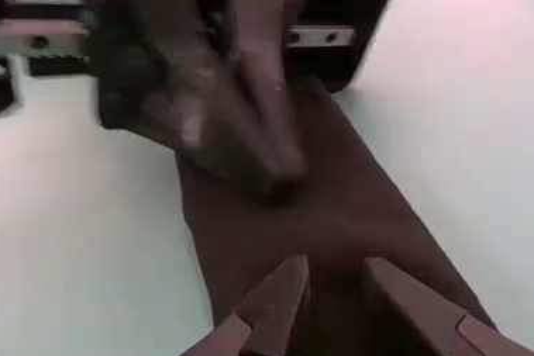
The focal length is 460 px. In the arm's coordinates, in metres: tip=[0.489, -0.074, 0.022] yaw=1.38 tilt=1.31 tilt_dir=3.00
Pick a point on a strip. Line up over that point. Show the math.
Strip: at (327, 218)
Going straight down, the gripper lands at: (335, 306)
Error right in the picture ≈ 0.001 m
Error up in the picture ≈ 0.034 m
Picture right, in the arm's axes = (cos(yaw), sin(yaw)) = (cos(1.38), sin(1.38)) = (0.190, 0.982)
Picture up, in the arm's axes = (-sin(yaw), cos(yaw)) = (-0.982, 0.190)
Move = error right × picture right + error up × picture up = 0.001 × (0.190, 0.982) + 0.034 × (-0.982, 0.190) = (-0.033, 0.007) m
New position = tip + move = (0.489, -0.074) + (-0.033, 0.007) = (0.456, -0.067) m
Length of the move = √((-0.033)² + 0.007²) = 0.034 m
Already lined up (within 0.02 m)? 0.034 ≥ 0.02, so no
